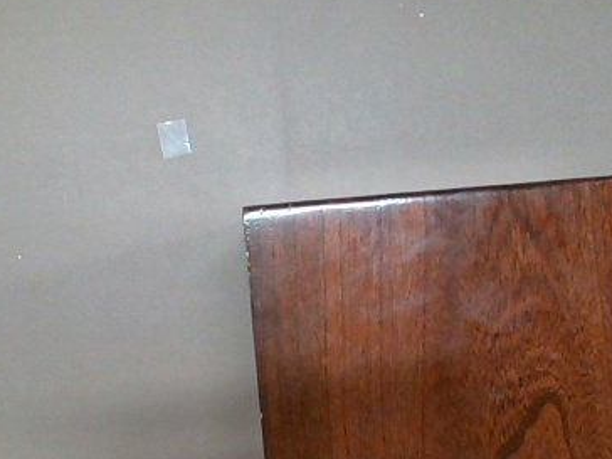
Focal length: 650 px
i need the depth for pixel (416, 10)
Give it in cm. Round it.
57 cm.

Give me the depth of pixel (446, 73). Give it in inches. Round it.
Pixel (446, 73) sits about 22 in away.

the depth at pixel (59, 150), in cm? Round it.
About 54 cm from the camera.

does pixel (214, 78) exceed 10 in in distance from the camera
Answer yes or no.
Yes.

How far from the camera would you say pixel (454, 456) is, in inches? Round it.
Looks like 14 in.

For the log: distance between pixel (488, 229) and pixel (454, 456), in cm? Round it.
It comes to 12 cm.

